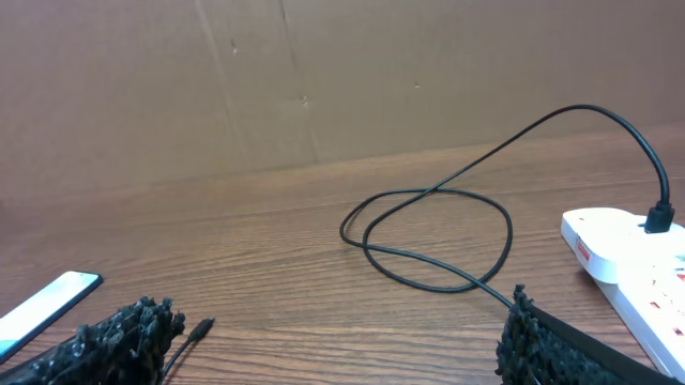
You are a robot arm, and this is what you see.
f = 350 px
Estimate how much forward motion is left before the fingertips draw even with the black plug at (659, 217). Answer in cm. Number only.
16.5
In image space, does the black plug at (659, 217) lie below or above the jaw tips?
above
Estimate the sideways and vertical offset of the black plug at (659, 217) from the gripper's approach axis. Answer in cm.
24.7 right; 5.9 down
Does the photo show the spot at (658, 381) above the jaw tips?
no
